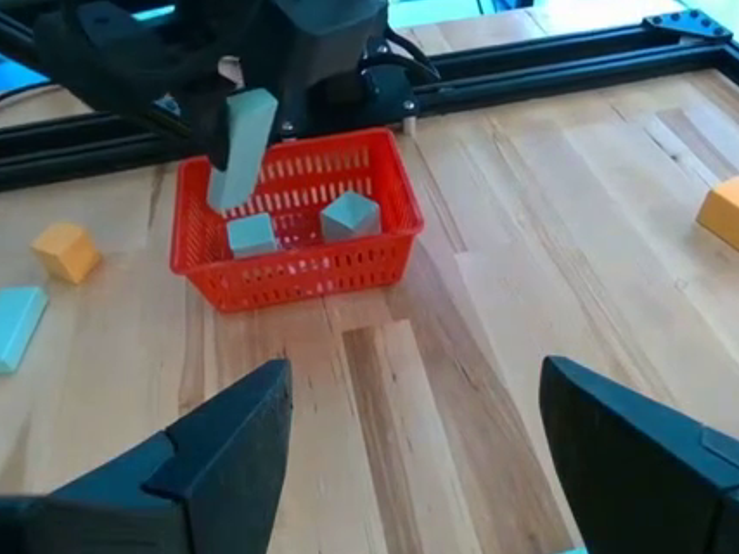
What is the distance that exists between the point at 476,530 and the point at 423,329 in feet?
0.413

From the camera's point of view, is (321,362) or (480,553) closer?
(480,553)

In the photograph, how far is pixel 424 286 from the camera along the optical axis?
384 mm

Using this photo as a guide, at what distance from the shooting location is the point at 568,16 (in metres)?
0.622

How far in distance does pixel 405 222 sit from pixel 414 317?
62mm

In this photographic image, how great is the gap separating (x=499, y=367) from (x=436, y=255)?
0.101m

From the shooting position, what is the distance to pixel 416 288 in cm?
38.3

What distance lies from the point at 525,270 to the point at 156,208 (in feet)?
0.966

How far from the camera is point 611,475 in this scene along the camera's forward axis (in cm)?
7.8

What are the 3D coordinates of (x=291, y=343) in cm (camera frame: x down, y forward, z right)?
(4.3, 35.8, -5.0)

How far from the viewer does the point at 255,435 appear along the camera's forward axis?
8.1cm

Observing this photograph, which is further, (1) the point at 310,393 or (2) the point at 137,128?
(2) the point at 137,128

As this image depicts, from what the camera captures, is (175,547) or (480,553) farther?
(480,553)

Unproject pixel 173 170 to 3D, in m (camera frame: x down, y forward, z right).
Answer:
(-0.093, 0.490, -0.171)

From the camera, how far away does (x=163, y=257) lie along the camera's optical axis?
419 millimetres

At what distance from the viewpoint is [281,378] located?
0.095 meters

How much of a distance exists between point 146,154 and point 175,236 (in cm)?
18.5

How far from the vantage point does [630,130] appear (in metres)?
0.488

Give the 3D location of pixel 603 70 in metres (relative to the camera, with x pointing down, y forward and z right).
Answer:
(-0.194, 0.528, 0.220)

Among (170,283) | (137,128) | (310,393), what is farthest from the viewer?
(137,128)

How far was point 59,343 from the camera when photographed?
0.369 m

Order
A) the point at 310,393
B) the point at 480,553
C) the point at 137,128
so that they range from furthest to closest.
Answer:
the point at 137,128 > the point at 310,393 > the point at 480,553

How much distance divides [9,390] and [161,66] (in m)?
0.235
